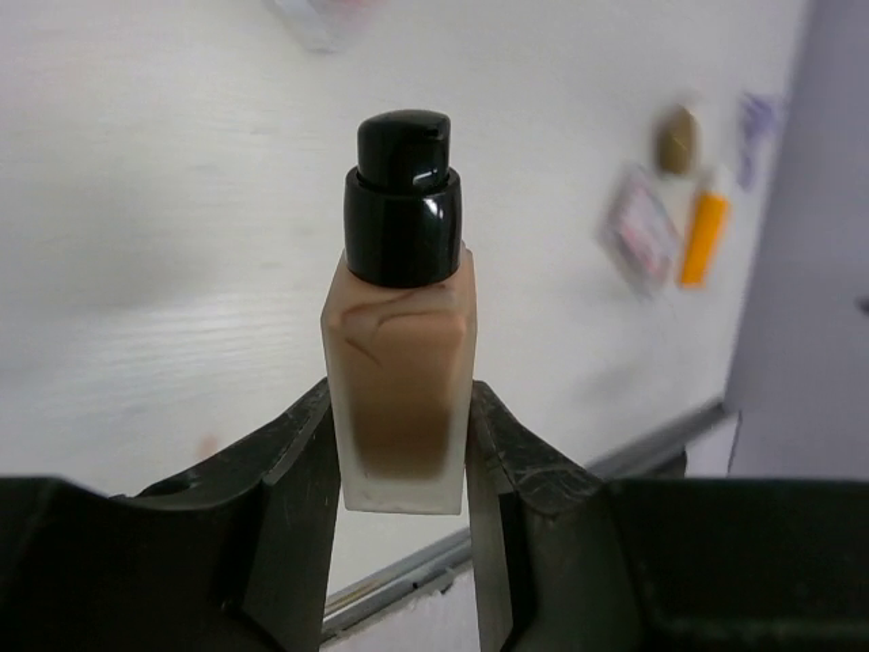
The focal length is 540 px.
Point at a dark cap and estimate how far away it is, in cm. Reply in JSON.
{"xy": [403, 197], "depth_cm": 9.5}
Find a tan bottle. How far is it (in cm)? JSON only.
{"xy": [402, 394], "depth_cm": 11.2}
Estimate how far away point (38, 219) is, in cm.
17.7
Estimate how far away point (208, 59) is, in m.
0.203
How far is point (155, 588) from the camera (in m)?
0.051
